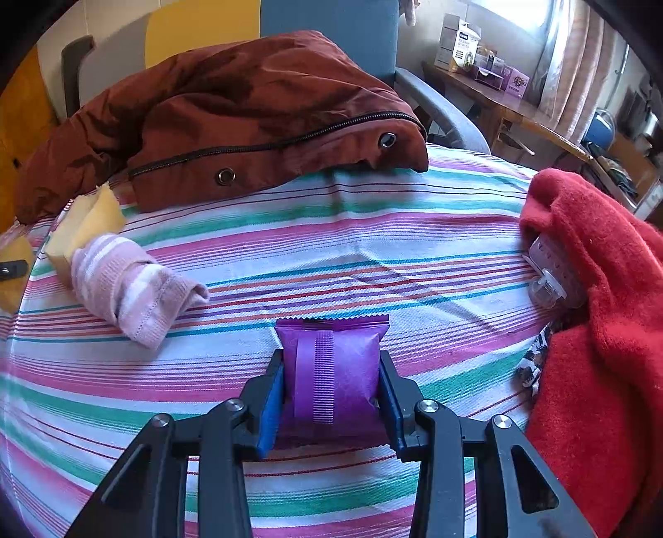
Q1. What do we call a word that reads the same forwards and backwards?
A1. A word that reads the same both ways is called a palindrome.

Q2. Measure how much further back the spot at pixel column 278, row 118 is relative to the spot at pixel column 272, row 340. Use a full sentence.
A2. Along the viewing axis, the spot at pixel column 278, row 118 lies beyond the spot at pixel column 272, row 340 by 43 mm.

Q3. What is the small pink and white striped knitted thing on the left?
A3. It is a small sock.

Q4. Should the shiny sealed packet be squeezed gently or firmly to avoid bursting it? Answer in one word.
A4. Gently

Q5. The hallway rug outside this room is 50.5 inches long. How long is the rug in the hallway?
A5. 50.5 inches

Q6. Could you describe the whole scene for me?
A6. A black two-fingered gripper is at a shiny purple packet on a surface covered with a colourful striped cloth. Around it lie a rust-brown garment, a fuzzy red cloth and a few small items. Behind them are a chair and a wooden desk with boxes on it, near a curtain.

